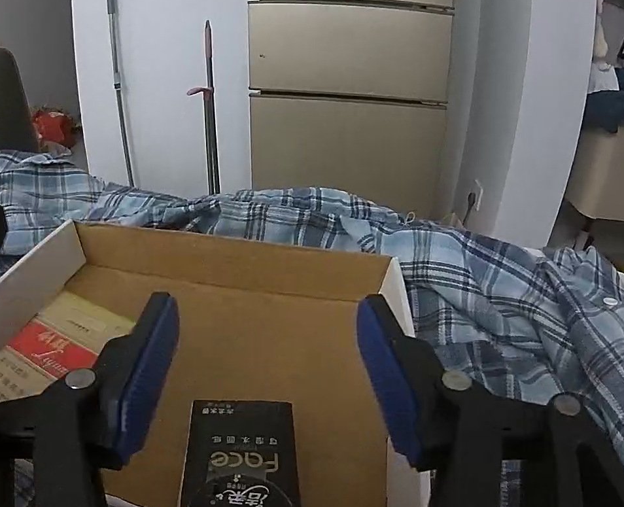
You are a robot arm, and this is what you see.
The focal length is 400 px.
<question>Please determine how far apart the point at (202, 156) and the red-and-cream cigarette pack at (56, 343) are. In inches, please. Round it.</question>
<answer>Looks like 60 in.</answer>
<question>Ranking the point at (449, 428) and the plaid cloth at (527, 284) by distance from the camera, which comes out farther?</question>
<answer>The plaid cloth at (527, 284) is more distant.</answer>
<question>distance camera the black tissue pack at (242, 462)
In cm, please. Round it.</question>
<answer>The depth is 15 cm.</answer>
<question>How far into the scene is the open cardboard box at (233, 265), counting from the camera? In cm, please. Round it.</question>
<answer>27 cm, roughly.</answer>
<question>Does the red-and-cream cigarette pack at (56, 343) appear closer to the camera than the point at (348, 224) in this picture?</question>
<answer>Yes</answer>
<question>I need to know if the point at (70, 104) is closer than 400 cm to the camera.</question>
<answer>Yes</answer>
